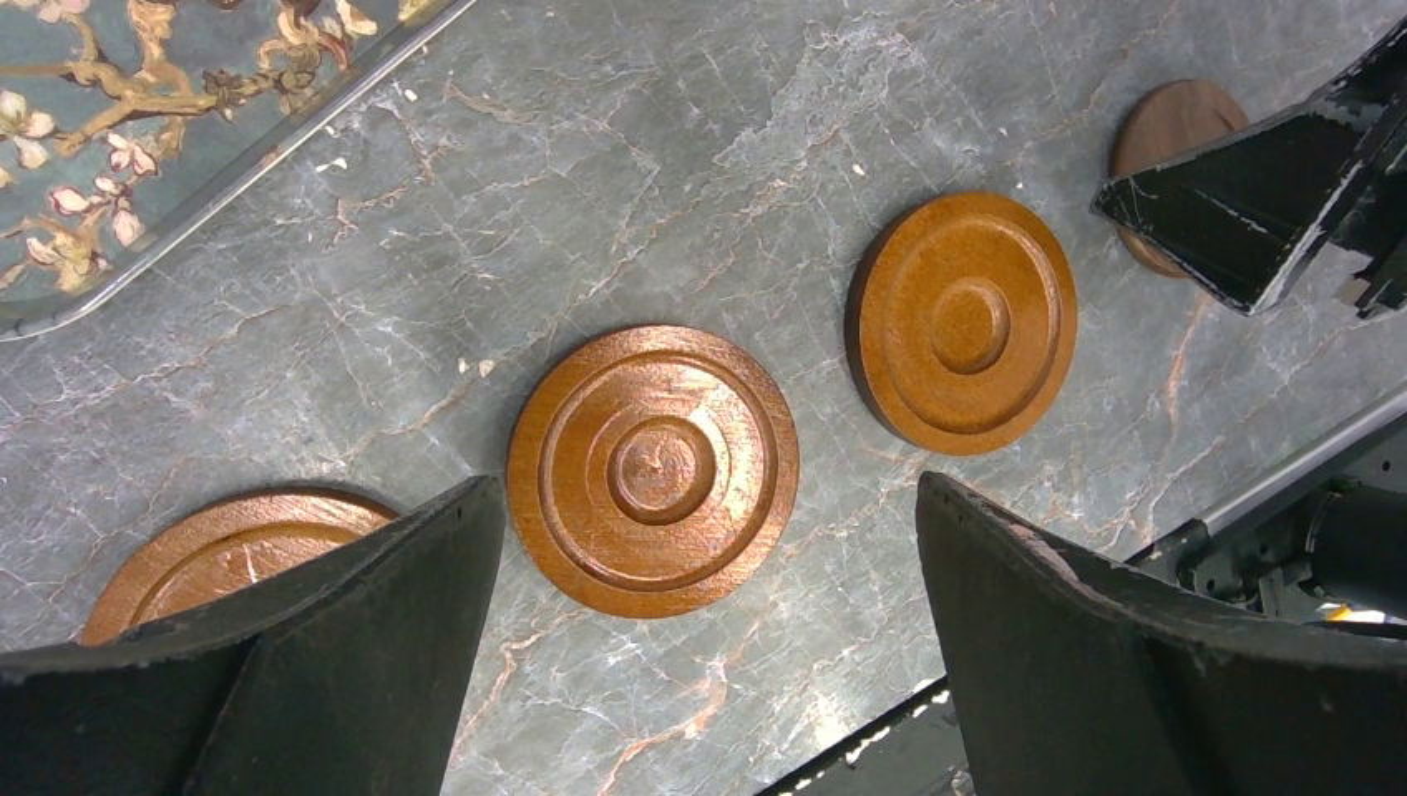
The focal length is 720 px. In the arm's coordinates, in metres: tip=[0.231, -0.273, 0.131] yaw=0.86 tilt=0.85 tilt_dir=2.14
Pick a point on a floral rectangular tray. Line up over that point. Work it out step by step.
Floral rectangular tray: at (163, 92)
Going straight down, the gripper lands at: (610, 430)
Error right in the image ≈ -0.129 m
Error up in the image ≈ 0.105 m
Image right, in the arm's axes = (cos(yaw), sin(yaw)) = (cos(0.86), sin(0.86)) = (0.652, 0.758)
Image up, in the arm's axes = (-sin(yaw), cos(yaw)) = (-0.758, 0.652)
Move = error right * image right + error up * image up = -0.129 * (0.652, 0.758) + 0.105 * (-0.758, 0.652) = (-0.164, -0.029) m
Goal = tip + move = (0.231, -0.273) + (-0.164, -0.029) = (0.067, -0.302) m
Length of the move = sqrt((-0.164)^2 + (-0.029)^2) = 0.167 m
Lined up to begin with (within 0.02 m)? 0.167 >= 0.02, so no
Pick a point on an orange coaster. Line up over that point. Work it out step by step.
Orange coaster: at (652, 451)
Going straight down, the gripper lands at: (610, 430)
Error right in the image ≈ 0.016 m
Error up in the image ≈ -0.008 m
Image right, in the arm's axes = (cos(yaw), sin(yaw)) = (cos(0.86), sin(0.86)) = (0.652, 0.758)
Image up, in the arm's axes = (-sin(yaw), cos(yaw)) = (-0.758, 0.652)
Move = error right * image right + error up * image up = 0.016 * (0.652, 0.758) + (-0.008) * (-0.758, 0.652) = (0.016, 0.007) m
Goal = tip + move = (0.231, -0.273) + (0.016, 0.007) = (0.247, -0.266) m
Length of the move = sqrt(0.016^2 + 0.007^2) = 0.017 m
Lined up to begin with (within 0.02 m)? 0.017 < 0.02, so yes
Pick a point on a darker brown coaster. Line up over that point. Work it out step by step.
Darker brown coaster: at (261, 531)
Going straight down, the gripper lands at: (610, 430)
Error right in the image ≈ -0.111 m
Error up in the image ≈ -0.027 m
Image right, in the arm's axes = (cos(yaw), sin(yaw)) = (cos(0.86), sin(0.86)) = (0.652, 0.758)
Image up, in the arm's axes = (-sin(yaw), cos(yaw)) = (-0.758, 0.652)
Move = error right * image right + error up * image up = -0.111 * (0.652, 0.758) + (-0.027) * (-0.758, 0.652) = (-0.052, -0.102) m
Goal = tip + move = (0.231, -0.273) + (-0.052, -0.102) = (0.179, -0.375) m
Length of the move = sqrt((-0.052)^2 + (-0.102)^2) = 0.114 m
Lined up to begin with (within 0.02 m)? 0.114 >= 0.02, so no
